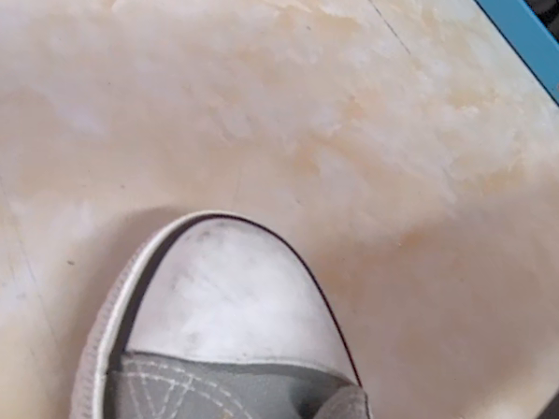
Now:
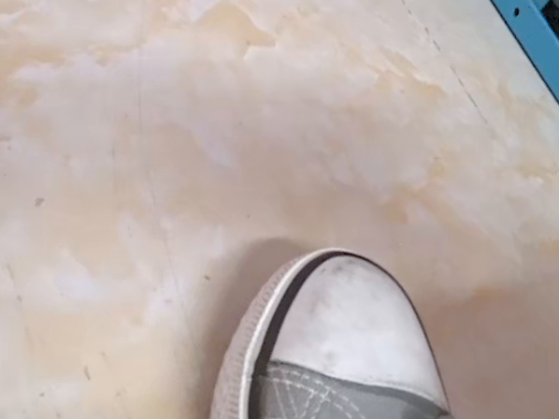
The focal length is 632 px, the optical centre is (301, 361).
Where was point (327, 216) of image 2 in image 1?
[220, 175]
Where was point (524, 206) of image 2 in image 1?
[457, 138]
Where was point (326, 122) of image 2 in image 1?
[217, 70]
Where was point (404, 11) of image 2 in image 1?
out of view
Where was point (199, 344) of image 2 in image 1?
[63, 340]
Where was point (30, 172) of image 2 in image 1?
out of view
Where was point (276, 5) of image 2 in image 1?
out of view
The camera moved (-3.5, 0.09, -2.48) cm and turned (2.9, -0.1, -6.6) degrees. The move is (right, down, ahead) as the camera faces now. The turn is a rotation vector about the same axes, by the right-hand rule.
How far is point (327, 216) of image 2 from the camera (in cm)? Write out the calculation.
Match in image 1: (220, 175)
Lens distortion: small, but non-square pixels can throw off triangulation
Depth by eye ~ 27.3 cm
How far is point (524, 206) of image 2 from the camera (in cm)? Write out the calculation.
Match in image 1: (457, 138)
Lens distortion: small, but non-square pixels can throw off triangulation
Depth by eye ~ 37.3 cm
